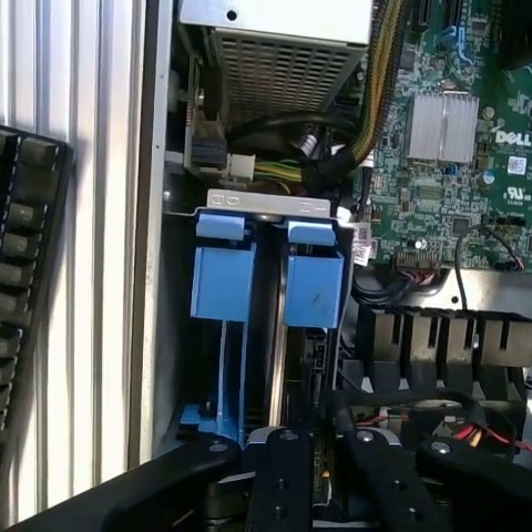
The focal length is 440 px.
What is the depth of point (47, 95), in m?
0.296
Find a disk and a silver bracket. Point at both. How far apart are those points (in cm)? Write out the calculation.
Disk: pixel (315, 290), depth: about 16.3 cm
Silver bracket: pixel (264, 200), depth: about 15.7 cm
Gap across the image: about 3.8 cm
Depth gap = 16.3 - 15.7 = 0.6 cm
Distance = sqrt(gap across the image^2 + depth gap^2) = sqrt(3.8^2 + 0.6^2) = 3.8 cm
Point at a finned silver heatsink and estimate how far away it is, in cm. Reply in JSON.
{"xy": [442, 124], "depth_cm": 28.6}
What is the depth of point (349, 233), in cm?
16.3
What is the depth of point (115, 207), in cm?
31.0
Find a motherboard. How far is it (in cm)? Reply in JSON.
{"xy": [484, 145], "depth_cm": 29.9}
